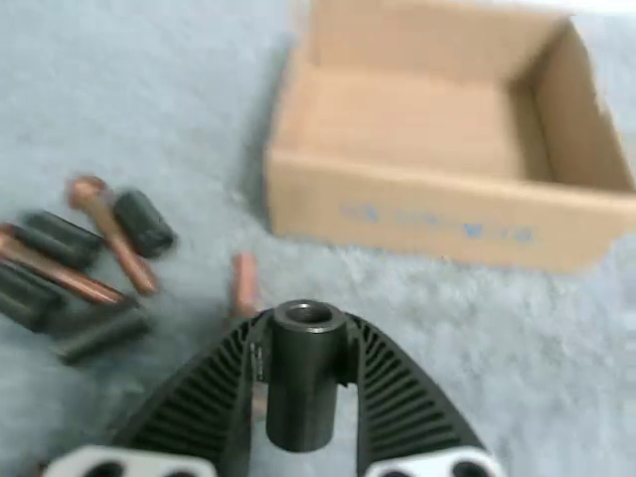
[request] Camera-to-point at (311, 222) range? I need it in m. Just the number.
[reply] 0.206
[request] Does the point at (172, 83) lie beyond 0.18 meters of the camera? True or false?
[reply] True.
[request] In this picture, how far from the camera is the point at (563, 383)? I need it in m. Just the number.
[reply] 0.185
